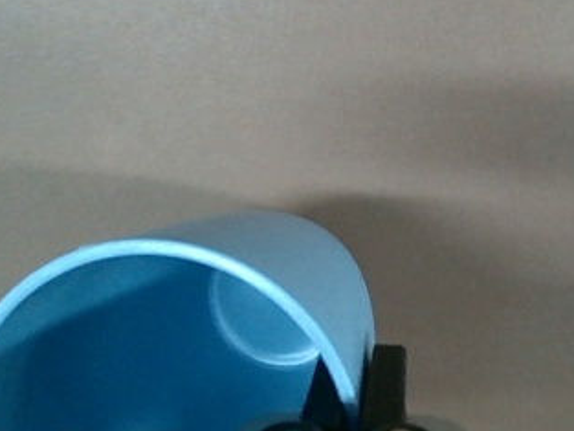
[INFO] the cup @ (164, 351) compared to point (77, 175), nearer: the cup @ (164, 351)
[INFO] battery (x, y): no battery in this image
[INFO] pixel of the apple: not in frame
